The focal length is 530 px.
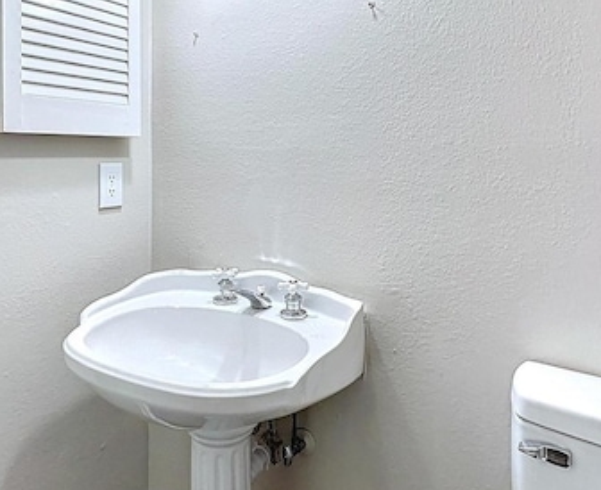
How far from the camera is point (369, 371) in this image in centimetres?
127

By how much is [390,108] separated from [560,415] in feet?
2.05

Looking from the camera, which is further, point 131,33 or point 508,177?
point 131,33

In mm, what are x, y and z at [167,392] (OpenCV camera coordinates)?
(-227, 239, 900)

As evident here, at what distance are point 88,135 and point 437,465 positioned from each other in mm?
1070

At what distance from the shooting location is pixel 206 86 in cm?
136

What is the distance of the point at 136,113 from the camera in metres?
1.35

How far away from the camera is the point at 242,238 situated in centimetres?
138

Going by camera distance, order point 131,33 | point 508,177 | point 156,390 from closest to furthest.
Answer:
point 156,390 < point 508,177 < point 131,33

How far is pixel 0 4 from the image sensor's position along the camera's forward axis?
981mm

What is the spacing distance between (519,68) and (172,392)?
2.82 feet

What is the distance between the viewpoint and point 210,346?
129cm

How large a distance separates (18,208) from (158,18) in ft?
2.22

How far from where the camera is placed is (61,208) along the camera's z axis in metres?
1.26

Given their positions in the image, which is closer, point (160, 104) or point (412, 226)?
point (412, 226)

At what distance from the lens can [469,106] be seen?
1.08 meters

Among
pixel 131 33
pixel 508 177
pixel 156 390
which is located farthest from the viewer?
pixel 131 33

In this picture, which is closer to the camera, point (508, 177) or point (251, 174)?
point (508, 177)

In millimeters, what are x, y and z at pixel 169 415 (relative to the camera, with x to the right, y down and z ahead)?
(-235, 291, 951)

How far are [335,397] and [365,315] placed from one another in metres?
0.21

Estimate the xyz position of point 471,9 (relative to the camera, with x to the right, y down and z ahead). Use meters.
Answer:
(0.33, -0.47, 1.05)

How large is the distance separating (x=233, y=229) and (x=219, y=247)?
7cm

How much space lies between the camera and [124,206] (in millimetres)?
1435
